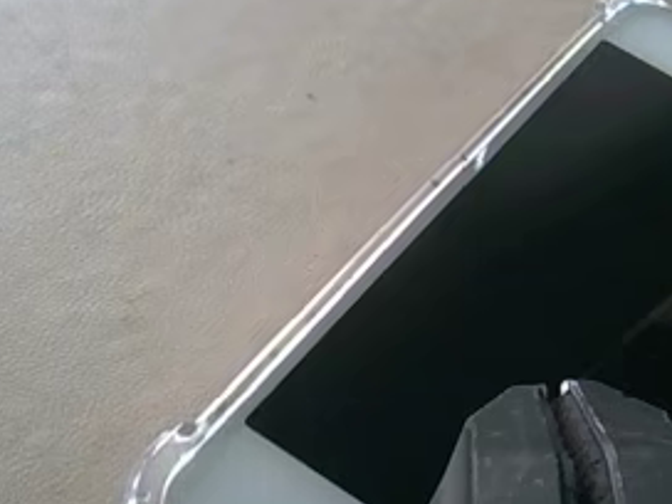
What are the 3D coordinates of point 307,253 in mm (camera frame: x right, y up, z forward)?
(-3, 0, 132)

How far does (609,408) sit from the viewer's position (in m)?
0.086

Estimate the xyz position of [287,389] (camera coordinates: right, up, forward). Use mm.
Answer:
(-6, -17, 125)

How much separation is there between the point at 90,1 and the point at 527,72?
0.229 ft

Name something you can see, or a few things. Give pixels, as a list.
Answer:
- white smartphone (539, 295)

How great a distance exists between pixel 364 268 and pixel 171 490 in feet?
0.123

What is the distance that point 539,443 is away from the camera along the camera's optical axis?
7.8 cm

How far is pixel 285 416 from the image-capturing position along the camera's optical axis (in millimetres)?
126

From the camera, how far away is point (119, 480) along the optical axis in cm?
10.9

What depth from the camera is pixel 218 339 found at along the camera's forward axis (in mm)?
122

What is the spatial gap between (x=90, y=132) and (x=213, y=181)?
0.019 metres

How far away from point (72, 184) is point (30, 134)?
0.011 meters

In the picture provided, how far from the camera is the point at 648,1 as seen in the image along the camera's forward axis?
0.181 meters

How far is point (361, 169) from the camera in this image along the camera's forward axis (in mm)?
143

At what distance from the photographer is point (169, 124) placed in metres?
0.146
